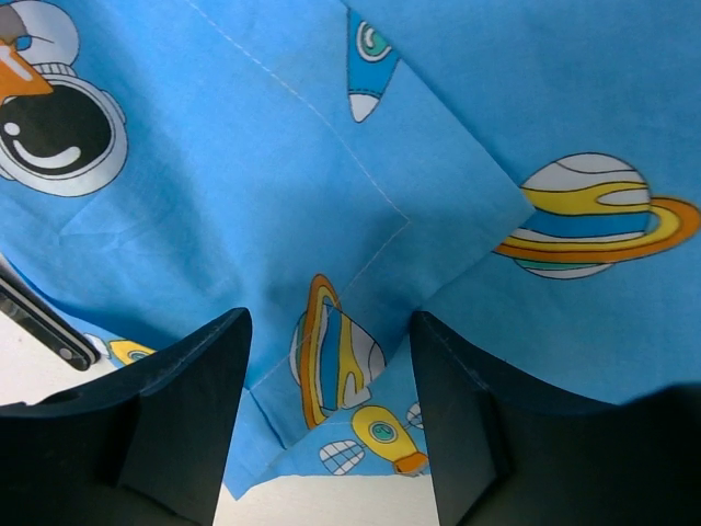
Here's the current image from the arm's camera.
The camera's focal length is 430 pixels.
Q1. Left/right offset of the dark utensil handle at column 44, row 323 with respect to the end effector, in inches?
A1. 5.3 inches left.

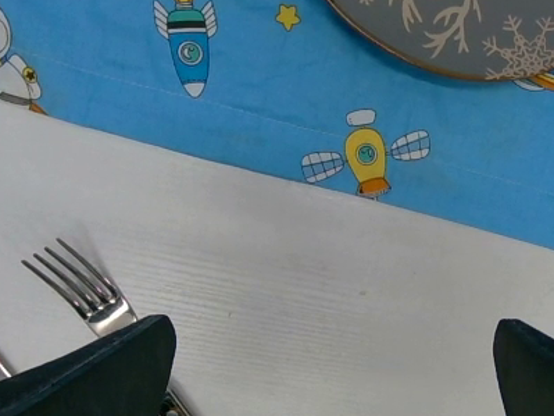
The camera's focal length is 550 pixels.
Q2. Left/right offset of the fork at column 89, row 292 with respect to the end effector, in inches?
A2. 5.3 inches left.

